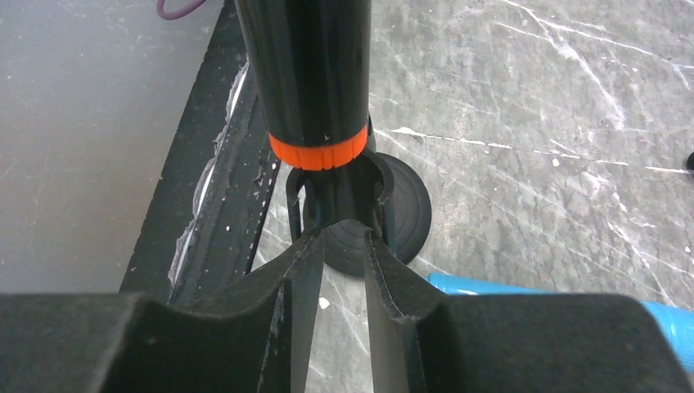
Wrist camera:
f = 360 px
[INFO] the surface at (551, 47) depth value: 14 in.
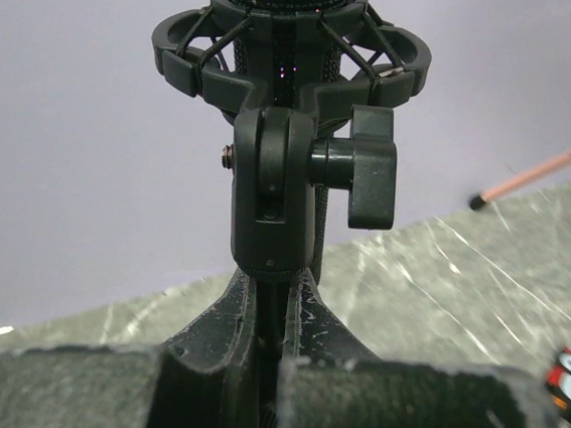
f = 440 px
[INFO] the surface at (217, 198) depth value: 18 in.
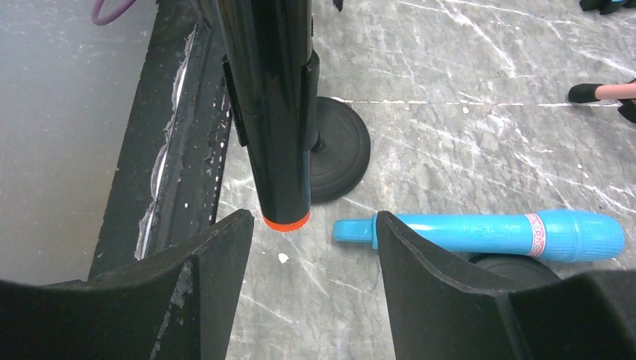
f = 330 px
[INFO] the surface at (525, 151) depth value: 13 in.
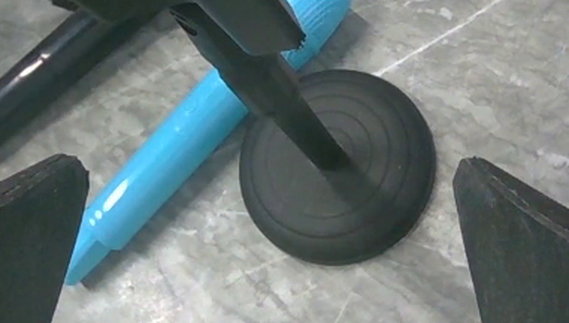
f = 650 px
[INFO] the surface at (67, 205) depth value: 6 in.
